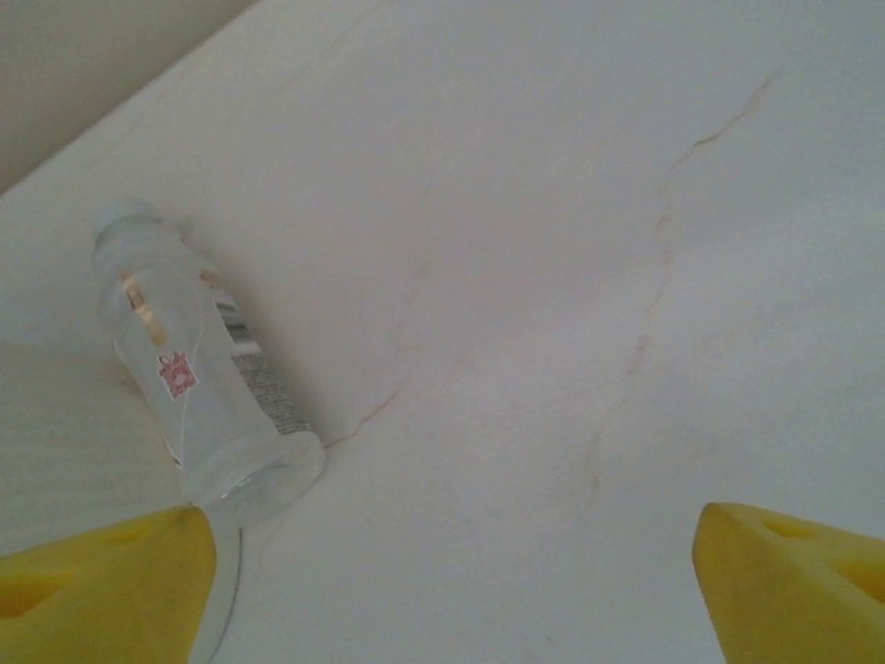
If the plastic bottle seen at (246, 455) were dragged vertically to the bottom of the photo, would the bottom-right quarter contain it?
No.

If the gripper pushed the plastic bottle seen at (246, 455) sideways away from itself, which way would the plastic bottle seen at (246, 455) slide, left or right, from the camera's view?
Left.

